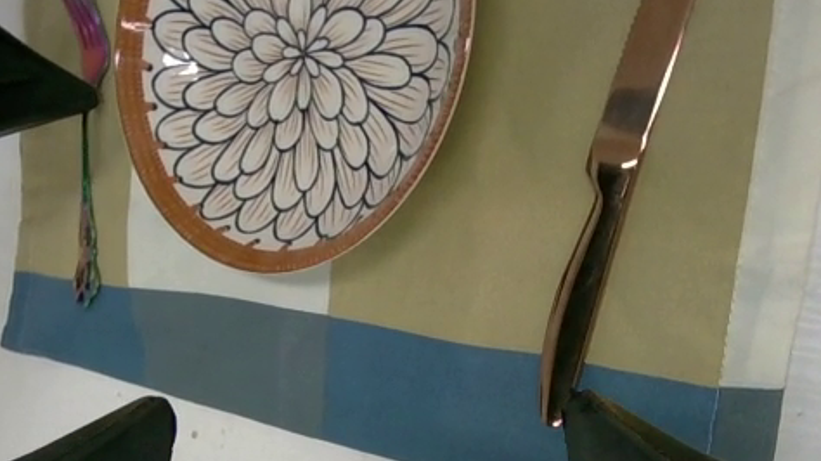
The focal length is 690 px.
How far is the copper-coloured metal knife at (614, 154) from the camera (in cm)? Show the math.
Real size ≈ 1.9 cm
Edge pixels: (591, 147), (640, 162)
Size in pixels = √((640 - 591)² + (162 - 147)²) = 51 px
Distance from the camera = focal length · real size / size in pixels = 690 · 1.9 / 51 = 25.7 cm
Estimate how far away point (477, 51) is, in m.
0.28
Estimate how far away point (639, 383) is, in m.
0.26
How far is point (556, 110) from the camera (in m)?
0.27
